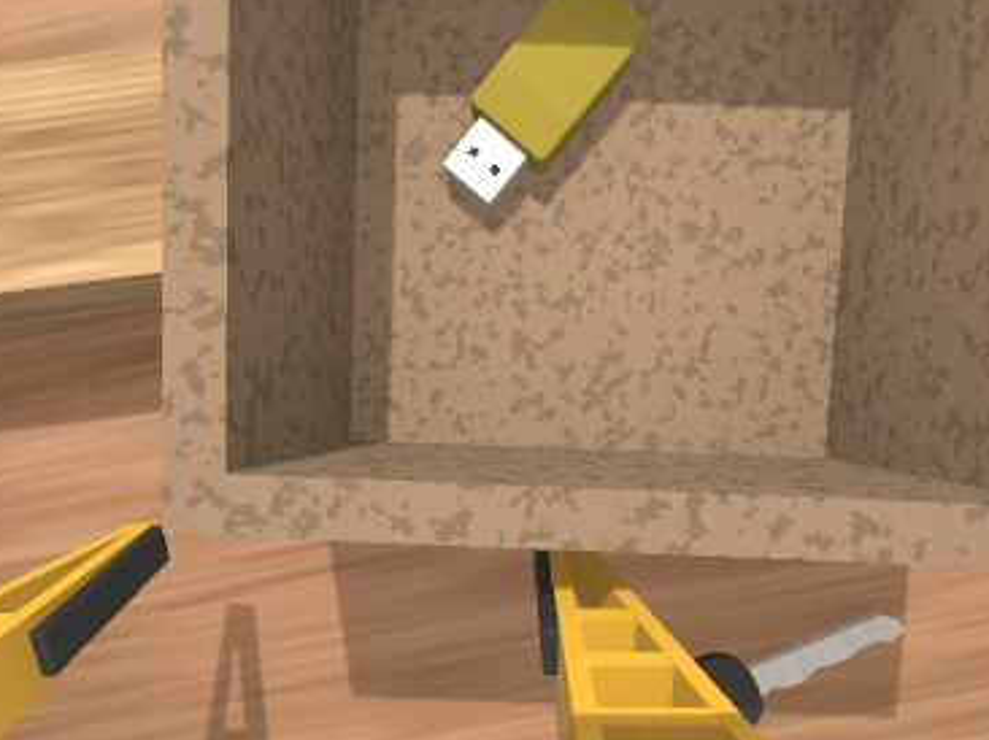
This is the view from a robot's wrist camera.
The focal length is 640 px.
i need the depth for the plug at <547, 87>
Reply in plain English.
Roughly 4.7 in from the viewpoint.
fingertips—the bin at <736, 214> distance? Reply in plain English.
Something like 3.9 in.
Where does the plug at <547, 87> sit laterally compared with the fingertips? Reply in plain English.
About 1.3 in to the right, I think.
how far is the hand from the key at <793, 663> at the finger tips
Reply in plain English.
It measures 3.8 in.
